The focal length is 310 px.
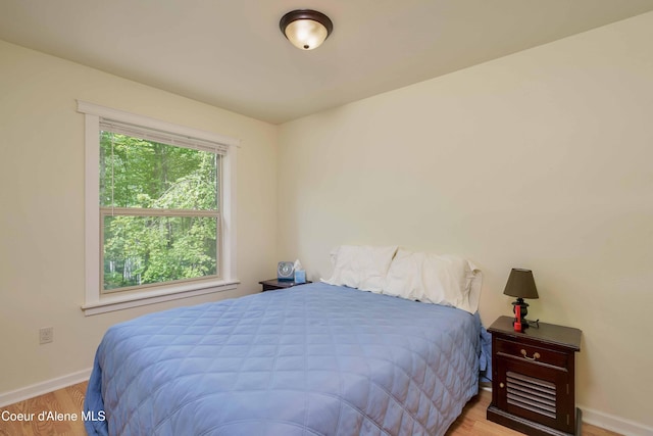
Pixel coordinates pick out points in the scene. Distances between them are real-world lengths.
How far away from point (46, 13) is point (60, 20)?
70mm

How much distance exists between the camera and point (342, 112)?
3246 mm

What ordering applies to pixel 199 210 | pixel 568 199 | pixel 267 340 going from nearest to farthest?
pixel 267 340 < pixel 568 199 < pixel 199 210

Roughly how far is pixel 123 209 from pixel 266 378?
2.31 metres

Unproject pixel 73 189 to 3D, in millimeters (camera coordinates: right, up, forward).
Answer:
(-1970, 223, 2406)

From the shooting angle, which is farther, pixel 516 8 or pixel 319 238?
pixel 319 238

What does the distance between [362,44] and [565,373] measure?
92.1 inches

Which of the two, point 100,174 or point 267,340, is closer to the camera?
point 267,340

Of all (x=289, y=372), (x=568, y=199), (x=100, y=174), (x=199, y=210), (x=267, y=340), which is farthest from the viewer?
(x=199, y=210)

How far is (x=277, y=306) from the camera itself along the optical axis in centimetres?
216

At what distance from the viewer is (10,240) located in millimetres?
2145

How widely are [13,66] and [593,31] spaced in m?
3.88

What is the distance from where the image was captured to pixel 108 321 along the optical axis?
8.43 ft

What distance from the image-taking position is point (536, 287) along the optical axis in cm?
210

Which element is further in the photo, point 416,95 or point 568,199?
point 416,95

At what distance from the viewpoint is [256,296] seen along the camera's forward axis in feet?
8.08

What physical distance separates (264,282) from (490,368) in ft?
7.41

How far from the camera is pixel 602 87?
1.93 meters

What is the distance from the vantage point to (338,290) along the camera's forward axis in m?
2.70

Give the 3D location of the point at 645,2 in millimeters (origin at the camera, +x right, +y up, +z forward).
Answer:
(1774, 1198, 1716)

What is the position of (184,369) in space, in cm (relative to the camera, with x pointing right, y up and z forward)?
(-58, -61, 125)

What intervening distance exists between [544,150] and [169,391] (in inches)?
100

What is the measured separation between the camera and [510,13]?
179 cm
